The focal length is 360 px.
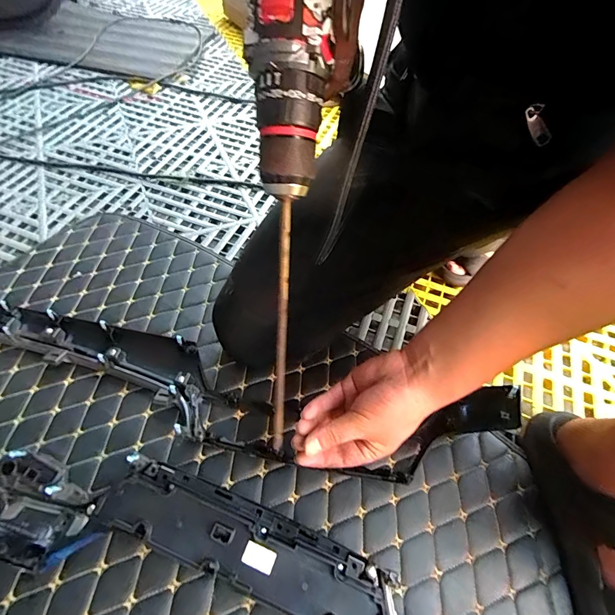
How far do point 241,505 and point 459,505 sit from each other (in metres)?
0.269

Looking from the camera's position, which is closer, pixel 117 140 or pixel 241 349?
pixel 241 349

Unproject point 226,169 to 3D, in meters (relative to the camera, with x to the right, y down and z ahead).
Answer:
(-0.190, -0.325, 0.850)

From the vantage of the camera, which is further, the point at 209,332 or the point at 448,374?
the point at 209,332

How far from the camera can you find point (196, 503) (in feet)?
1.245

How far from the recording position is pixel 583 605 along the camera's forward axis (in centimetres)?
39.2

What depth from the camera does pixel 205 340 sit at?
1.865 feet

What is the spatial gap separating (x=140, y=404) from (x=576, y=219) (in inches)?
20.87

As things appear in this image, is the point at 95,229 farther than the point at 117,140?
No

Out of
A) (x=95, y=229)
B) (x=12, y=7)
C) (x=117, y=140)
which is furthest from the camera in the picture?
(x=12, y=7)

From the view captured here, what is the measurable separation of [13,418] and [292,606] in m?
0.430

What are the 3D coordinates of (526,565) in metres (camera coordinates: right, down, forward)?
(0.255, 0.302, 0.420)

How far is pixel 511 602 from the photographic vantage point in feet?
1.311

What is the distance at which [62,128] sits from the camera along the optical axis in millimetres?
920

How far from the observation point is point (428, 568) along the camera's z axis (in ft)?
1.348

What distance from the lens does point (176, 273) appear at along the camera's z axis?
2.118ft

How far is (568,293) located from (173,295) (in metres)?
0.550

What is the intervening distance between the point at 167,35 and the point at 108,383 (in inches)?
53.30

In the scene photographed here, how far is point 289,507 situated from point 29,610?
281mm

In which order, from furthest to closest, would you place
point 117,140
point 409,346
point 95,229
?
1. point 117,140
2. point 95,229
3. point 409,346

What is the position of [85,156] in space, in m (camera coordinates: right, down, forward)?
(-0.533, -0.360, 0.861)

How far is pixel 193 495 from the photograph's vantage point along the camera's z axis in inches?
15.20

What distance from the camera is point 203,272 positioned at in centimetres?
64.9
